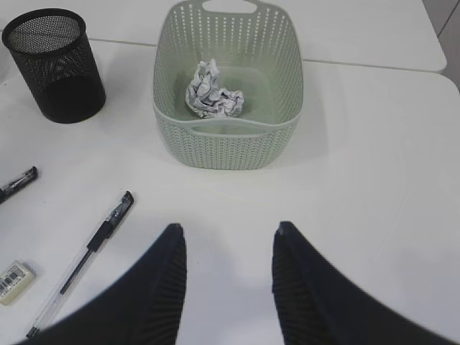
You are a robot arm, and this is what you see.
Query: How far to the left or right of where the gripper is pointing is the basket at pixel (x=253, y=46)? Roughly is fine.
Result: right: 0.04 m
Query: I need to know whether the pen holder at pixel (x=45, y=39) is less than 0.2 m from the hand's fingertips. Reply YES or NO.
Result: NO
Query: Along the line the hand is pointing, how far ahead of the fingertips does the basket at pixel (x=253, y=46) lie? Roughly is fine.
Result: 0.40 m
